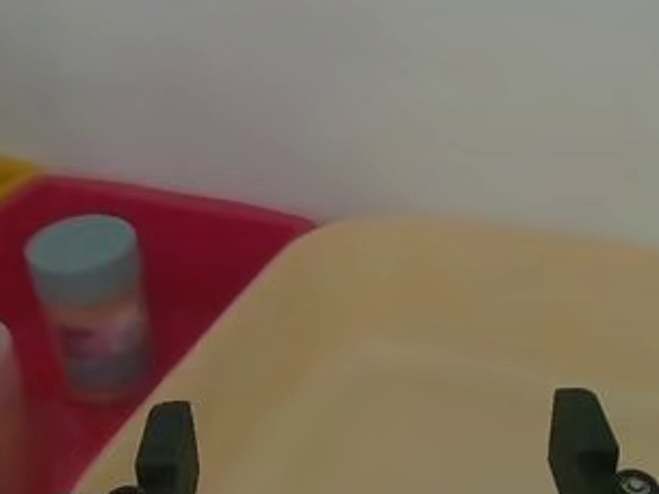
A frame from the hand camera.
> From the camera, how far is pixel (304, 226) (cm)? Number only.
42.8
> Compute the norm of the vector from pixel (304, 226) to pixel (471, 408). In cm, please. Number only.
12.0
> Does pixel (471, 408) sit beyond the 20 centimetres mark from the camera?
Yes
